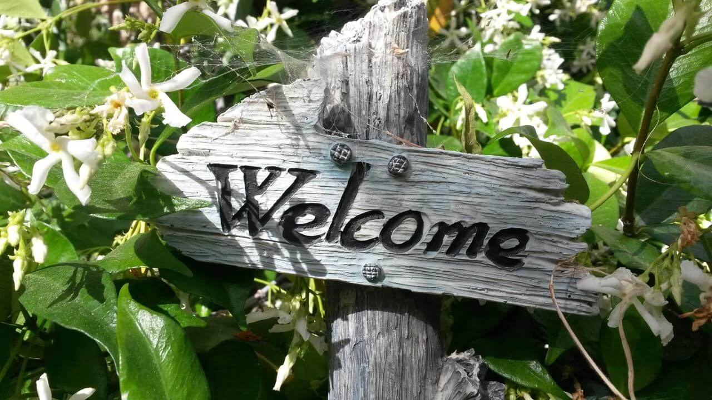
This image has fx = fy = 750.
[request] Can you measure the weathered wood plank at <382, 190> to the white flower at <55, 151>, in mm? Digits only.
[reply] 98
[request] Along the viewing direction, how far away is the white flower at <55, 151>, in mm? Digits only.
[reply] 218
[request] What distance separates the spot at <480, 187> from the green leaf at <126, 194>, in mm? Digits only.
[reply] 110
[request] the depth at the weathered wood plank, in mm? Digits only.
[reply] 234
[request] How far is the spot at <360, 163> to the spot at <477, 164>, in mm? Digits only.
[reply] 36
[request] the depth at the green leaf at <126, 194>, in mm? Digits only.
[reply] 231
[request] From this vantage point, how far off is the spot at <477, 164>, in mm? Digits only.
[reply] 228
